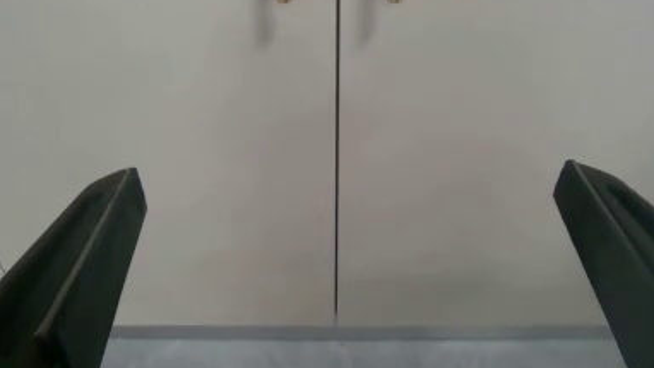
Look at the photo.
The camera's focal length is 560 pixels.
[request] Find the depth of the spot at 649,144. Give it in millimeters.
[reply] 503 millimetres
[request] Could you check which is nearer to the camera, the spot at 177,247 or the spot at 411,141?
[reply] the spot at 411,141
[request] Quick one: depth of the spot at 651,168, in millimeters?
[reply] 524 millimetres
